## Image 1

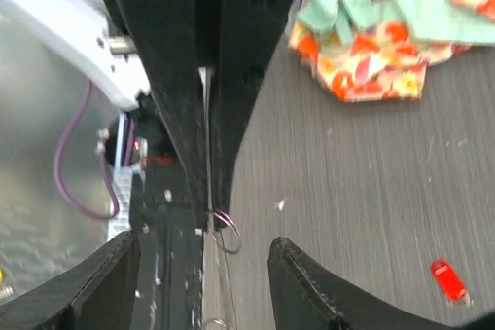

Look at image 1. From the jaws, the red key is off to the right as seen in the photo.
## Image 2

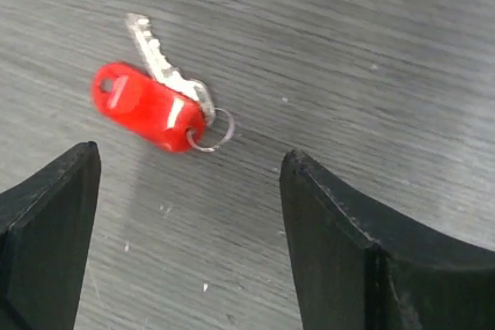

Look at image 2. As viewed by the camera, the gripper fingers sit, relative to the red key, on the right.
